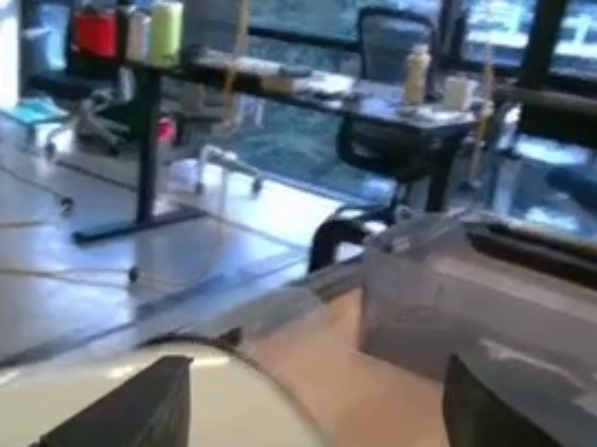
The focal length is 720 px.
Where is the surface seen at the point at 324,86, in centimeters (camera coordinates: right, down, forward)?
(8.0, -44.5, 238.3)

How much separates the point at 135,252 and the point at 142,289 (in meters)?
0.395

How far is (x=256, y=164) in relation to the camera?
14.055 feet

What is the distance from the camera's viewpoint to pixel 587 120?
1.057 metres

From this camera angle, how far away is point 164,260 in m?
2.998

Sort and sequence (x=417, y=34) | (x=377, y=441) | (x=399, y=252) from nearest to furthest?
1. (x=377, y=441)
2. (x=399, y=252)
3. (x=417, y=34)

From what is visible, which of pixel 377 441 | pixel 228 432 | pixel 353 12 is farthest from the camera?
pixel 353 12

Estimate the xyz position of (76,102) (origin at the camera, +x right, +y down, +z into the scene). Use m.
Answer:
(-1.485, -0.805, 4.678)

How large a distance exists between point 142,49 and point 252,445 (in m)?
2.601

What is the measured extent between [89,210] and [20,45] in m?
1.977

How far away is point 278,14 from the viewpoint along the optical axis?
3.931 meters

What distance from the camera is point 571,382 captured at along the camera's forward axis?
477 millimetres

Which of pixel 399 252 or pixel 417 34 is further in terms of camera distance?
pixel 417 34

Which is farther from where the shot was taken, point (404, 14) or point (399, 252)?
point (404, 14)

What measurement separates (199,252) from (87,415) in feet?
10.232

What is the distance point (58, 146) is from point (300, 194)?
5.084 feet

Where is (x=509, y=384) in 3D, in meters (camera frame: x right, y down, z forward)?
(0.027, 0.021, 0.094)

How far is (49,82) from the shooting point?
15.506 ft

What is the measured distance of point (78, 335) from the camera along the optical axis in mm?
2298

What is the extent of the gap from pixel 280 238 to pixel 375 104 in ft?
4.440

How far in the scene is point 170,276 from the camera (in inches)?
112.38

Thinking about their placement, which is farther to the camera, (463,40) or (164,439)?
(463,40)

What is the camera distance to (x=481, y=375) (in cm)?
9.6
